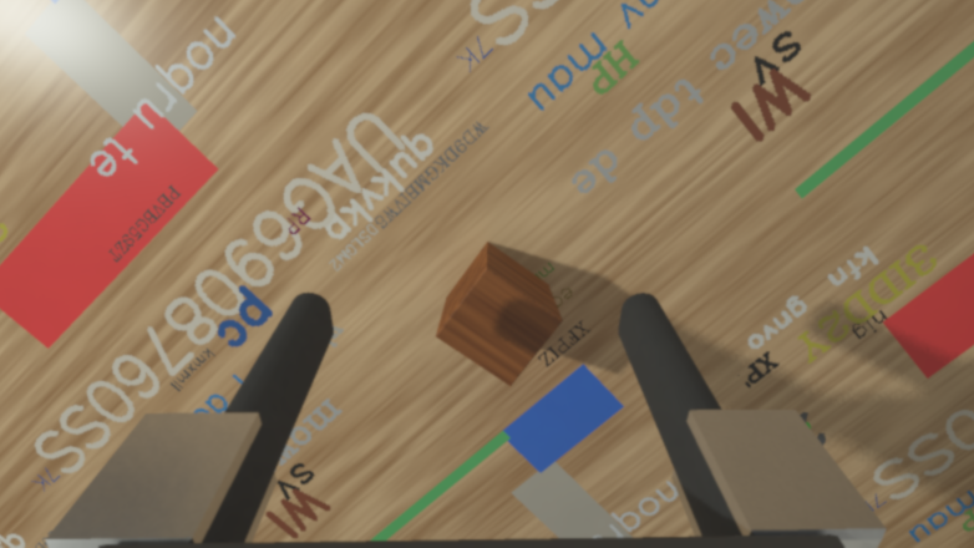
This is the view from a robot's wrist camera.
Operator: Measure the sideways offset of point x=28, y=350 from the jaws. No need to be exact.
Robot: Left: 22 centimeters.
Operator: What's the remaining forward stroke to the block near x=498, y=314? No need to be exact.
Robot: 4 centimeters.
Operator: Point x=28, y=350: how far in front of the fingers, along the direction the hand points? No need to be exact.
Robot: 8 centimeters.
